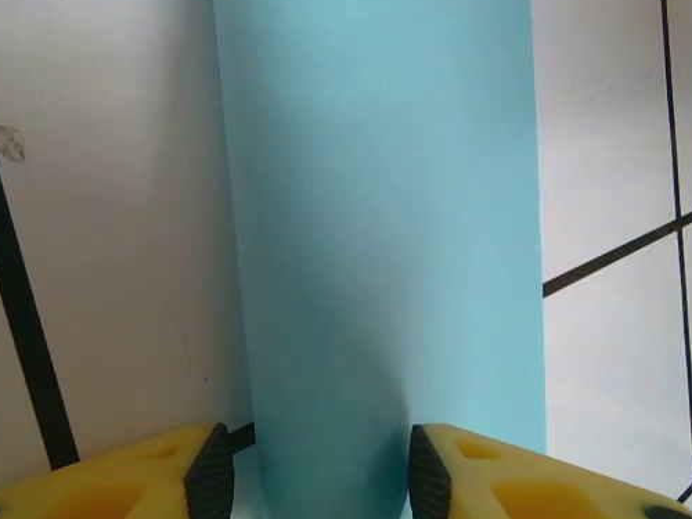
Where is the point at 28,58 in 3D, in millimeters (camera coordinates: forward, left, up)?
(73, 44, 28)

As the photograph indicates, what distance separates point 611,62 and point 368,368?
124 mm

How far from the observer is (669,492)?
20.2cm

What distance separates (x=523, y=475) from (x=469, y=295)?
0.185 ft

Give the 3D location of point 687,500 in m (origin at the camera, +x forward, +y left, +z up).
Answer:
(0.211, -0.126, -0.089)

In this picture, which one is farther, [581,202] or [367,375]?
[581,202]

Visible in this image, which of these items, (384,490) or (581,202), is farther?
(581,202)

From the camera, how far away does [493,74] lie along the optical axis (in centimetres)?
12.9

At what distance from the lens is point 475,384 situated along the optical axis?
0.422ft

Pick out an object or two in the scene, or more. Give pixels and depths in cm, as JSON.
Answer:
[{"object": "sheet", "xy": [382, 190], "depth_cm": 10.4}]

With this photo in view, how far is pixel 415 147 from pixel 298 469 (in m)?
0.064

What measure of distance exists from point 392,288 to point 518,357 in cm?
5.4

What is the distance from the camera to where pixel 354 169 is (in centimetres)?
9.8

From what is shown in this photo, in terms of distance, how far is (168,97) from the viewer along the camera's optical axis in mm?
85

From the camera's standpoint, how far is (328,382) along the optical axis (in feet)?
0.313

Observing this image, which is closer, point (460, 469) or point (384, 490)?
point (460, 469)

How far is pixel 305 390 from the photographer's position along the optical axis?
9.3 cm

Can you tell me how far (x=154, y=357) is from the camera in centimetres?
8.6
